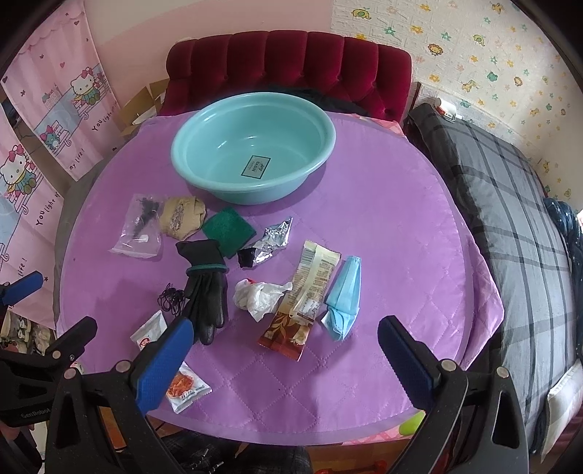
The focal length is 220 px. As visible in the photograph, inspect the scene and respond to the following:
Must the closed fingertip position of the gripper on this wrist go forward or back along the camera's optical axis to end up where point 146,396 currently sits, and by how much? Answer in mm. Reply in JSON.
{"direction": "back", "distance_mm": 71}

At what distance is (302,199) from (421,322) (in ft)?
0.910

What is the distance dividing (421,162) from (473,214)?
49.7 centimetres

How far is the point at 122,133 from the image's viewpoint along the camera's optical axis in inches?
33.46

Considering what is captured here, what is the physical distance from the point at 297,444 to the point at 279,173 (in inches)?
17.52

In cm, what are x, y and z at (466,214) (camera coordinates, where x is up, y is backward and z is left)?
(15.7, -68.8, -72.5)

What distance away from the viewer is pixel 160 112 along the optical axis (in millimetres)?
832

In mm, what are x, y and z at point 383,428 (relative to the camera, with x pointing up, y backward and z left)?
(-252, -226, -137)

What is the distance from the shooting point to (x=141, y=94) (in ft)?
2.907

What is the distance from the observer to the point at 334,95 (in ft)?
2.857

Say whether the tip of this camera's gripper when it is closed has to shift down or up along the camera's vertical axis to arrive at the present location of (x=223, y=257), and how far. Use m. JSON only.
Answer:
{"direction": "up", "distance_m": 0.029}

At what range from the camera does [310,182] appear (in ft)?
1.277

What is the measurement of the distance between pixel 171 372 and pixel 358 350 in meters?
0.255

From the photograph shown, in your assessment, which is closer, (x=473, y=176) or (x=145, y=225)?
(x=145, y=225)

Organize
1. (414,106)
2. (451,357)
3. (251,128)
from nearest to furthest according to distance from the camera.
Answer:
(451,357) < (251,128) < (414,106)

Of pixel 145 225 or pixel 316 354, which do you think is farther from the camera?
pixel 145 225

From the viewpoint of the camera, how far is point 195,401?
0.245 metres

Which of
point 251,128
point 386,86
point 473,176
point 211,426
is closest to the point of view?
point 211,426

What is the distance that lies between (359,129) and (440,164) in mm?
685

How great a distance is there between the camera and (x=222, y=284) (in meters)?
0.289

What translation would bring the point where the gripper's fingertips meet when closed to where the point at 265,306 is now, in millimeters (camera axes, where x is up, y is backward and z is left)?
(-30, -144, 29)

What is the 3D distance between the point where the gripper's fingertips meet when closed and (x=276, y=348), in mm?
158

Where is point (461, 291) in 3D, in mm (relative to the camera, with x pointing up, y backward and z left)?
(-65, -295, -298)

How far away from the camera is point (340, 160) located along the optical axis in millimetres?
412

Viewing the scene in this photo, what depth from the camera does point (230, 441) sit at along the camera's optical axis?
0.742 ft

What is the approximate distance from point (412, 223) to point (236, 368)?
14.36 inches

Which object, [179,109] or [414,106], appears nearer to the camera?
[179,109]
